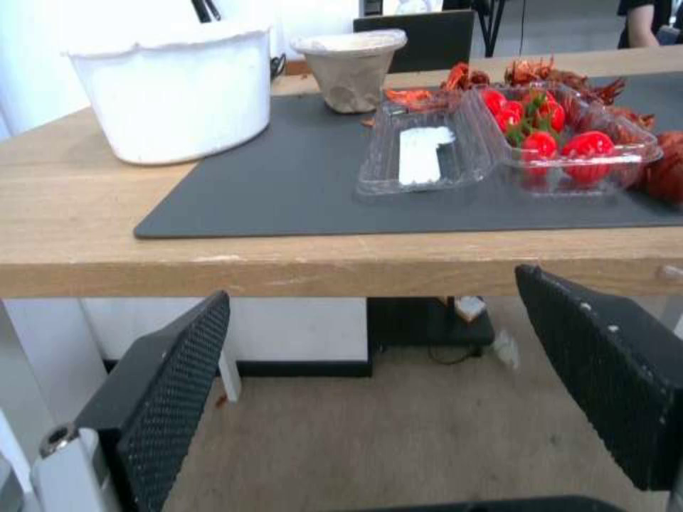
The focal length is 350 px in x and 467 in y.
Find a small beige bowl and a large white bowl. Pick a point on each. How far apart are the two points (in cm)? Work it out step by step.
Small beige bowl: at (351, 65), depth ≈ 40.2 cm
Large white bowl: at (178, 89), depth ≈ 33.3 cm
Difference in the image plane ≈ 17.5 cm
Depth difference = 40.2 − 33.3 = 6.9 cm
Distance = √(difference in the image plane² + depth difference²) = √(17.5² + 6.9²) = 18.8 cm
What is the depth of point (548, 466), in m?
0.887
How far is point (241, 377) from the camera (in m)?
1.161
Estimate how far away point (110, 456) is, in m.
0.072
